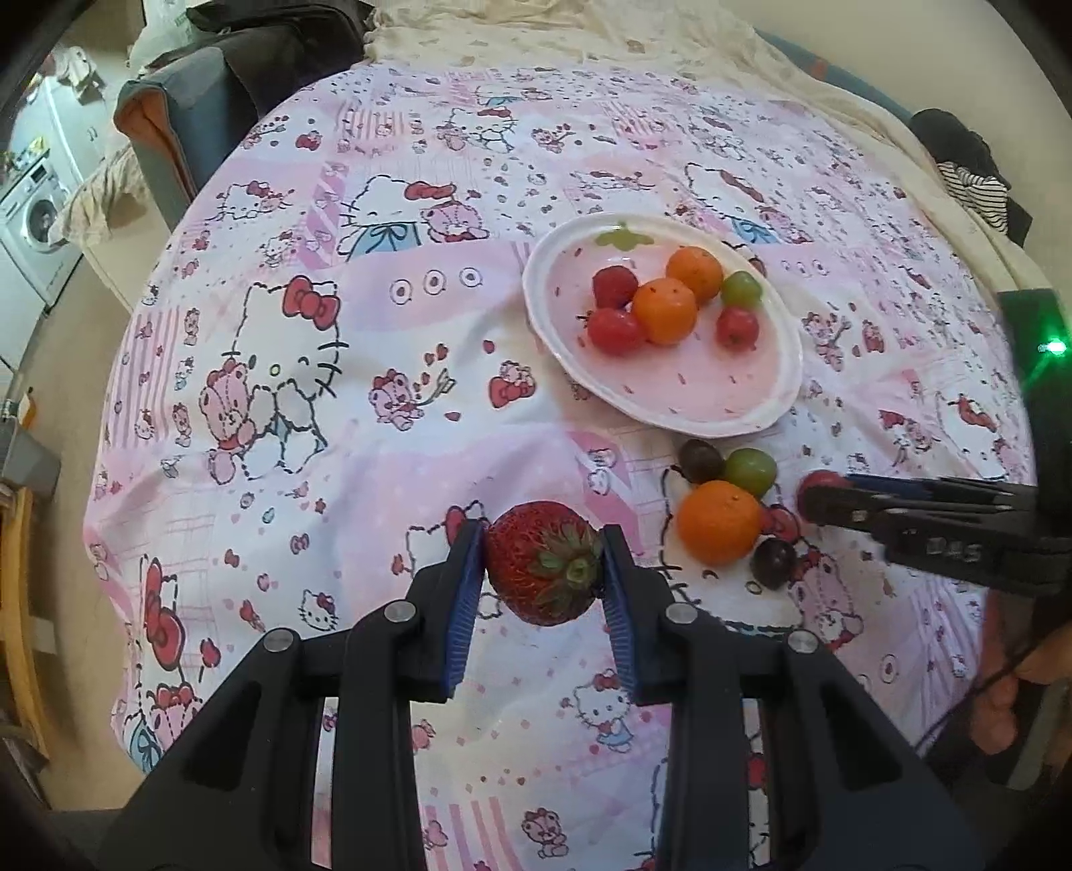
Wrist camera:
- For a two-finger grasp, how wide is the strawberry at [543, 563]? Roughly is fine.
- ~30 millimetres
- Which one is deeper in the image, the Hello Kitty tablecloth at [322, 416] or the strawberry at [543, 563]?
- The Hello Kitty tablecloth
